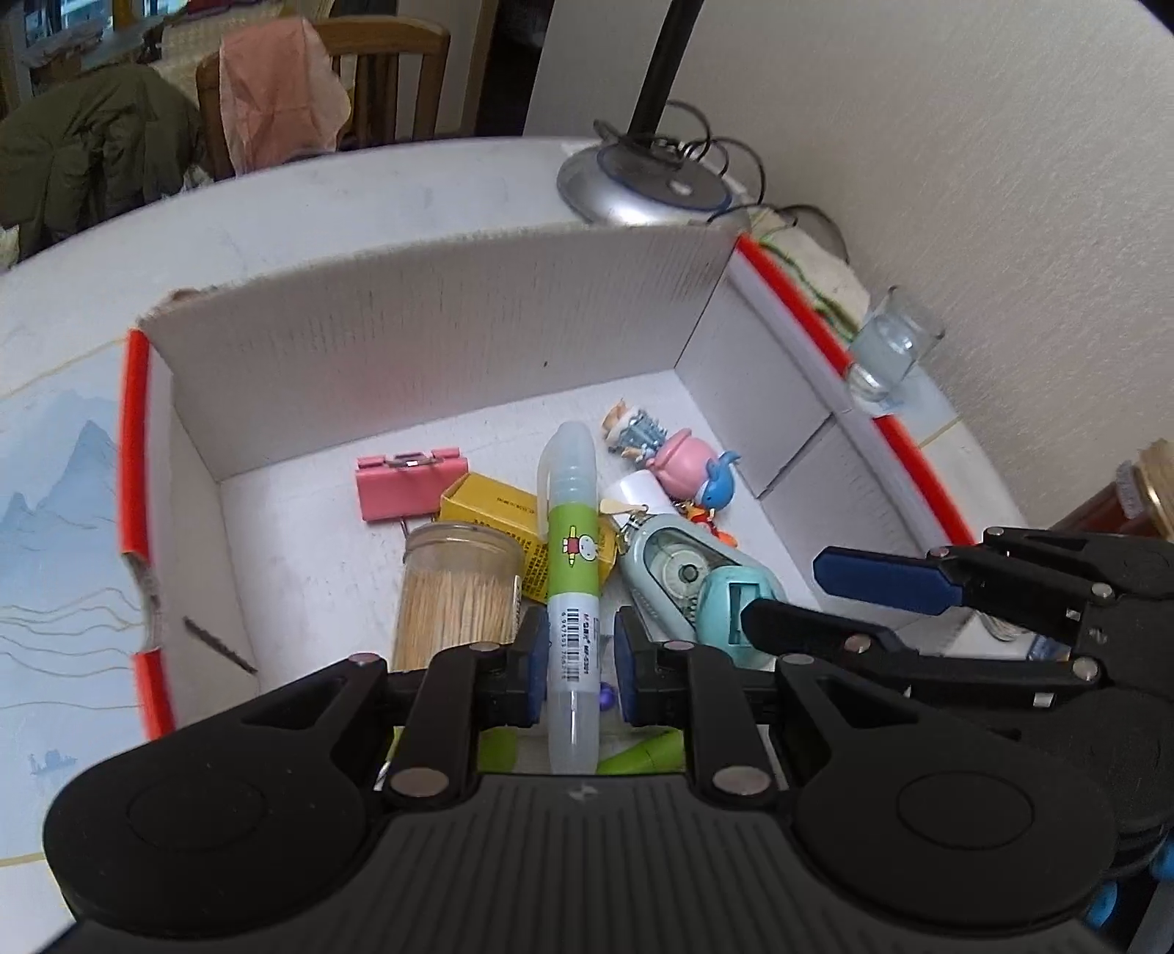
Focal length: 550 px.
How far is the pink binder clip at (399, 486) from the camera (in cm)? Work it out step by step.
Actual span ≈ 4.4 cm
Opposite edges: (357, 491), (457, 480)
Span in pixels = √((457 − 357)² + (491 − 480)²) = 101 px
Distance from the camera = focal length × actual span / span in pixels = 550 × 4.4 / 101 = 24.0 cm
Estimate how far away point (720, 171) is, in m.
0.50
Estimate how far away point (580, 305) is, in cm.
25.4
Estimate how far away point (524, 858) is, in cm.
4.8
